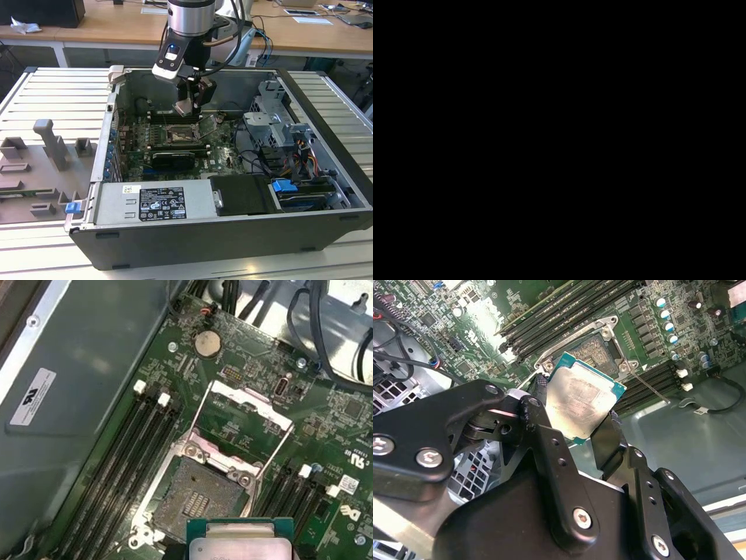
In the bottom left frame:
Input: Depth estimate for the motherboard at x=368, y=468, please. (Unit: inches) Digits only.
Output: 10.5
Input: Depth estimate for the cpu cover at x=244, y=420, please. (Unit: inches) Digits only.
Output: 11.0
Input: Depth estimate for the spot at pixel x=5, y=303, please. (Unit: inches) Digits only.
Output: 5.6
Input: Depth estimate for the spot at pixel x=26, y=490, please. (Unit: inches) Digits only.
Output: 9.1
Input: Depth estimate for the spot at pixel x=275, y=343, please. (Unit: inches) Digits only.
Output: 11.0
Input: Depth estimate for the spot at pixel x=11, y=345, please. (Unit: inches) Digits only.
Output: 5.6
